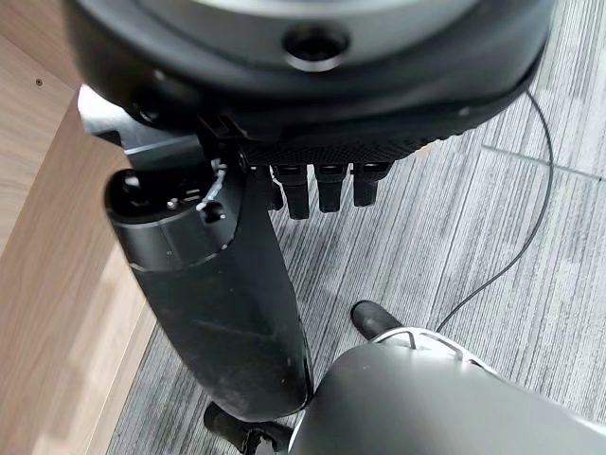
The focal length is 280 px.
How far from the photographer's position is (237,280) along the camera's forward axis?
0.202ft

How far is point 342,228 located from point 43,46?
45.0cm

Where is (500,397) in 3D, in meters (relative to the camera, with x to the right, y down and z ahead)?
(0.066, 0.053, 0.095)

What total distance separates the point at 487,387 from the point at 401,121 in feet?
0.330

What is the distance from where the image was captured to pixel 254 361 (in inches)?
3.08

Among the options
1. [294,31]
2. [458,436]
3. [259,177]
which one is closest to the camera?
[294,31]

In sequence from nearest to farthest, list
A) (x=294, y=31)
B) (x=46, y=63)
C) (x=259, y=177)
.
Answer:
(x=294, y=31)
(x=259, y=177)
(x=46, y=63)

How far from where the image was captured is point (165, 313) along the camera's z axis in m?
0.063

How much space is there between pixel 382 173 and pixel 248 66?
0.079 metres

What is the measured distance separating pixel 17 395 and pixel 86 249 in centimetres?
21.0

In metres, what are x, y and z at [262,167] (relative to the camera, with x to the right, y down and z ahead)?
(-0.013, -0.024, 0.098)

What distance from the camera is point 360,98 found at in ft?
0.163

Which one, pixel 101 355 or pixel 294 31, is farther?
pixel 101 355

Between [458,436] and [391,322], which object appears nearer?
[458,436]

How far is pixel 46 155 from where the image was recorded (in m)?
0.410

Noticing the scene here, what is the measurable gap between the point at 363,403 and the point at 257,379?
0.031 meters

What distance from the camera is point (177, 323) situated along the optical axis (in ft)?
0.212

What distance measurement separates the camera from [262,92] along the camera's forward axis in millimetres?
46

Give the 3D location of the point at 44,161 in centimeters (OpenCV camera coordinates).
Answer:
(-37.1, -10.9, 40.9)

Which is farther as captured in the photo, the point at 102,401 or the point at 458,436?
the point at 102,401

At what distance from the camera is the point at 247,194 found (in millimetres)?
64

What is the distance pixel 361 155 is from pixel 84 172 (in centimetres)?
46.6

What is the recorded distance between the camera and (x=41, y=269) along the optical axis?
38.8 centimetres
